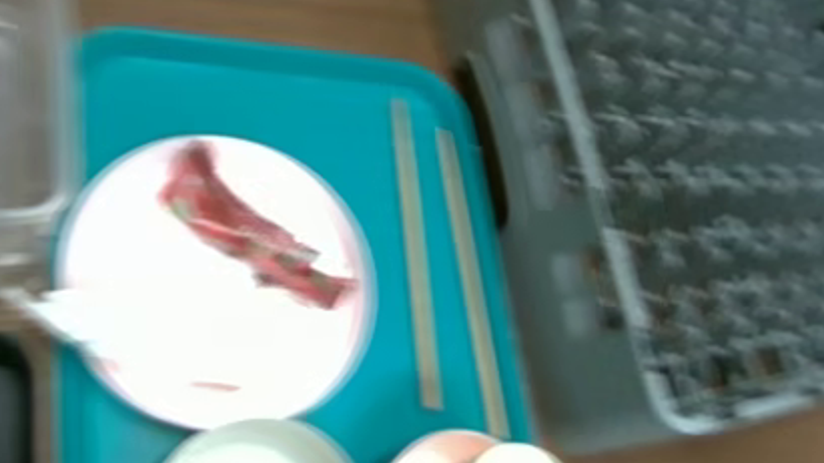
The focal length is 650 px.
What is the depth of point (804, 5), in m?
0.696
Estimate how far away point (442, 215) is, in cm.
49.6
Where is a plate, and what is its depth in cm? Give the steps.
Pixel: (215, 251)
Endpoints: (85, 298), (369, 258)
Span in the image = sqrt((369 - 85)^2 + (298 - 258)^2) = 287 px
Physical span ≈ 17.8 cm
Depth = focal length * physical span / span in the image = 650 * 17.8 / 287 = 40.3 cm
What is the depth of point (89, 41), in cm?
41.3
